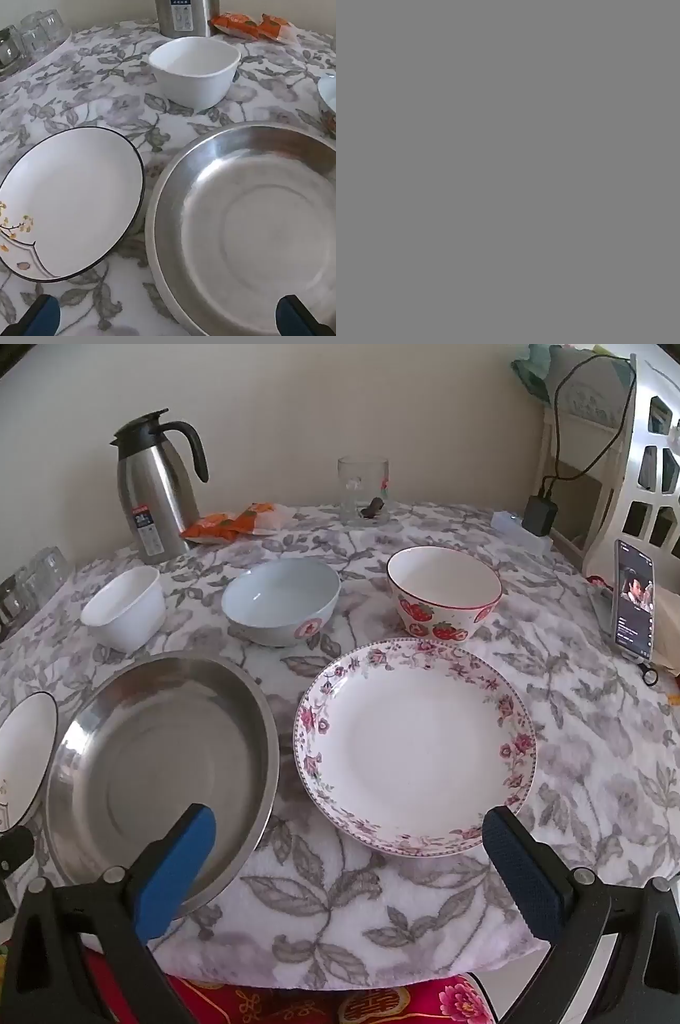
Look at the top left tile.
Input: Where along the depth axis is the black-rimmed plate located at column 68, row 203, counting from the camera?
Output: 26.4 cm or so.
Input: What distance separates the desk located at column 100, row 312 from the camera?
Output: It's 19.5 cm away.
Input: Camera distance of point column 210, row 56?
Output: Point column 210, row 56 sits about 35.3 cm away.
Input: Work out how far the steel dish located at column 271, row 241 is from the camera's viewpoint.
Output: Approximately 21.8 cm.
